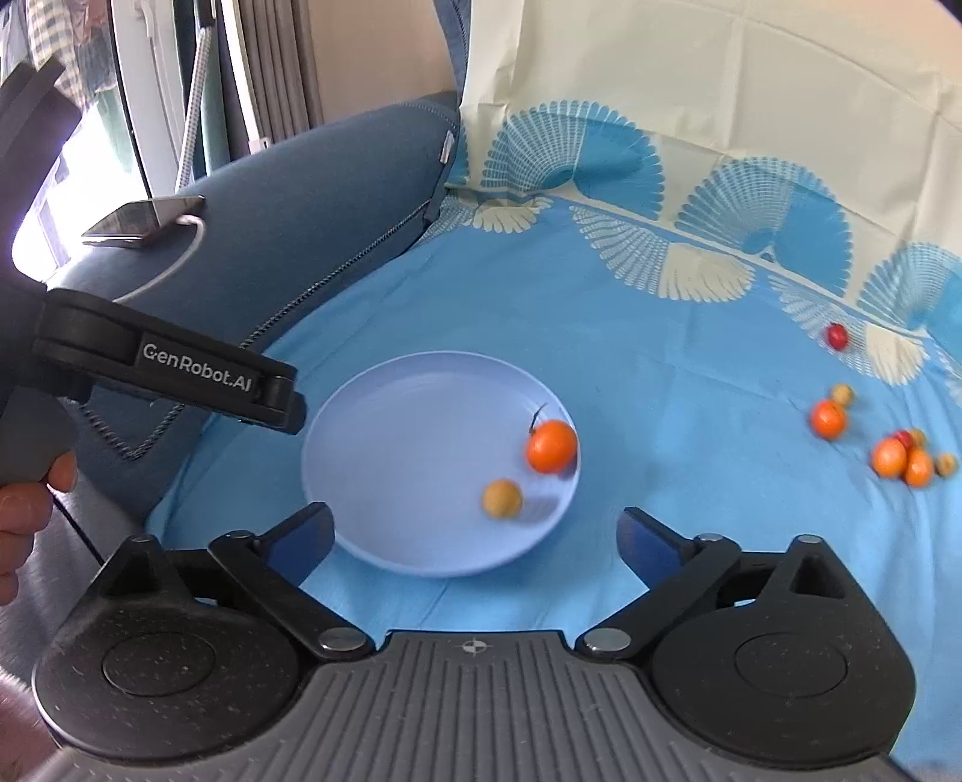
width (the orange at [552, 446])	0.036 m
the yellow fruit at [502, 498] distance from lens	0.282 m
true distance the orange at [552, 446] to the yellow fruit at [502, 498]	0.049 m
